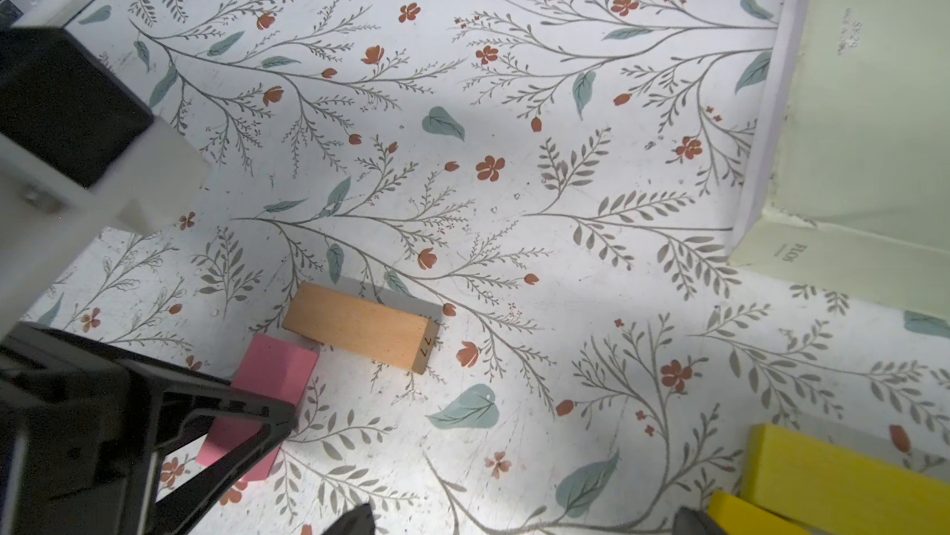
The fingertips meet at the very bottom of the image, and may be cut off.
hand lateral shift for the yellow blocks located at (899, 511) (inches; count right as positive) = 5.1
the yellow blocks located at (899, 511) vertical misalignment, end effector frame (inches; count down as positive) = 1.2
